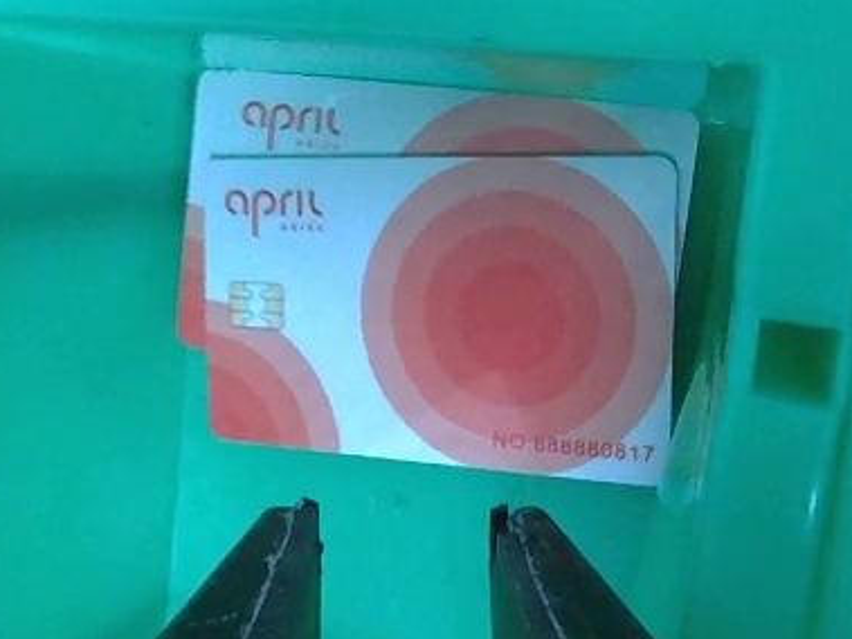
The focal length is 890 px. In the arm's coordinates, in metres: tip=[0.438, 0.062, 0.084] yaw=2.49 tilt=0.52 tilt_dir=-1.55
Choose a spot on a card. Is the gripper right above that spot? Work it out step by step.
Card: at (412, 309)
Going straight down, the gripper lands at: (522, 423)
Gap right in the picture ≈ -0.020 m
Gap up in the picture ≈ 0.019 m
Picture right, in the arm's axes = (cos(yaw), sin(yaw)) = (cos(2.49), sin(2.49)) = (-0.795, 0.606)
Picture up, in the arm's axes = (-sin(yaw), cos(yaw)) = (-0.606, -0.795)
Move = gap right × picture right + gap up × picture up = -0.020 × (-0.795, 0.606) + 0.019 × (-0.606, -0.795) = (0.004, -0.027) m
Target = tip + move = (0.438, 0.062) + (0.004, -0.027) = (0.442, 0.035) m
Length of the move = √(0.004² + (-0.027)²) = 0.027 m
Lined up (within 0.02 m)? 0.027 ≥ 0.02, so no
